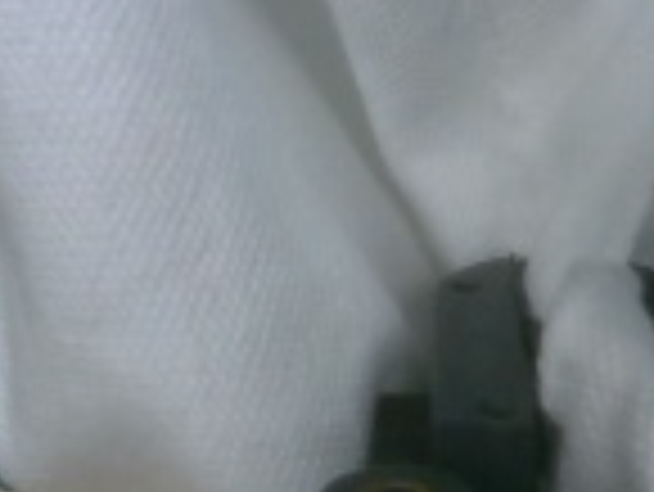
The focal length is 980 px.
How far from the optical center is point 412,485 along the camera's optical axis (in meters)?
0.071

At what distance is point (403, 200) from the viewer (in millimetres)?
110

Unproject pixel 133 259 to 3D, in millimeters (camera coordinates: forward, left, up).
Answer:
(91, 17, -1)

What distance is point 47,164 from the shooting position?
0.296 feet

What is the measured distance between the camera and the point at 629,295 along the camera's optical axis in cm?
9.3

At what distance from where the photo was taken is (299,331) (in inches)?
3.73

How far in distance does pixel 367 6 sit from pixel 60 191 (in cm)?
3.5

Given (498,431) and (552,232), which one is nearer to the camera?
(498,431)

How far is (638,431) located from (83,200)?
0.052 metres

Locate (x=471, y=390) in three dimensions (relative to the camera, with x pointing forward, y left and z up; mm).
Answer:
(82, -12, -12)

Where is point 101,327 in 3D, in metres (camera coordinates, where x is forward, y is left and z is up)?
(0.092, 0.020, -0.007)

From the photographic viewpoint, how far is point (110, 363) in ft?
0.303

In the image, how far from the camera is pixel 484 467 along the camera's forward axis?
78 millimetres

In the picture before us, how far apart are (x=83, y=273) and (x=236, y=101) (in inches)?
0.83

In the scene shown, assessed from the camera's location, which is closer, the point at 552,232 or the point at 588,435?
the point at 588,435

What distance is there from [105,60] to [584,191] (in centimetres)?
5.2

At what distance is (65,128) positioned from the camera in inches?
3.53

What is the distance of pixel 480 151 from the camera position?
11.2 cm

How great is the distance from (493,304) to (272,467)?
0.086 ft

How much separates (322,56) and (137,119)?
0.075 feet
